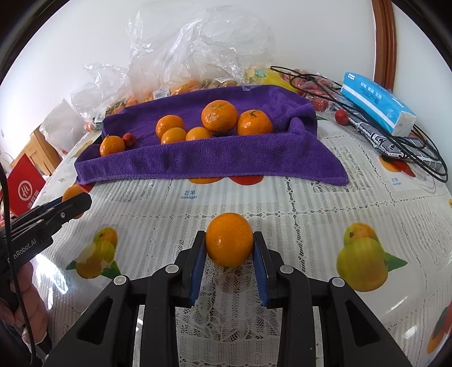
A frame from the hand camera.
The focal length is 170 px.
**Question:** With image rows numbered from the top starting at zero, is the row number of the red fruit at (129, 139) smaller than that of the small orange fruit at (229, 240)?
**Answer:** Yes

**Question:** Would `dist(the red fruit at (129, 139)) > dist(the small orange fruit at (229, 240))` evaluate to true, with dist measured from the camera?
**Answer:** Yes

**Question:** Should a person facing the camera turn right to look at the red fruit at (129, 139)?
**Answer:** Yes

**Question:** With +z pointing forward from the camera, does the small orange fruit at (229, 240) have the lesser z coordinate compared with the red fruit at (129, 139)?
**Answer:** Yes

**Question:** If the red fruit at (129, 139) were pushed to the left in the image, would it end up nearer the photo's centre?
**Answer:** No

